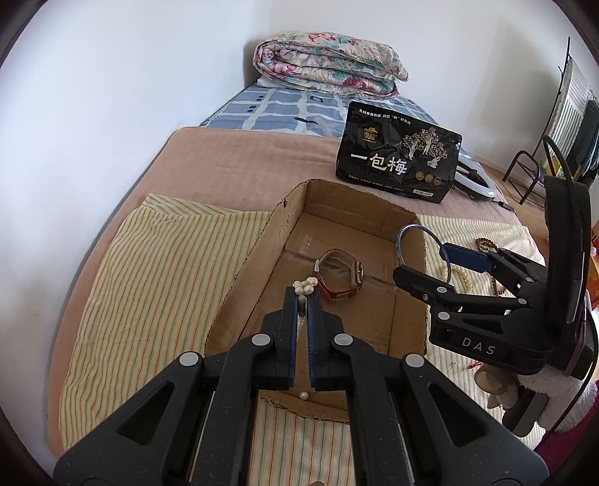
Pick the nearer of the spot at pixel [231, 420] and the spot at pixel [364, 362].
The spot at pixel [231, 420]
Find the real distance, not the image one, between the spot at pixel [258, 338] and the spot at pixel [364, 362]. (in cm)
Approx. 3.7 cm
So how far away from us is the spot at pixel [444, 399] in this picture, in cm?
Approx. 4.5 cm
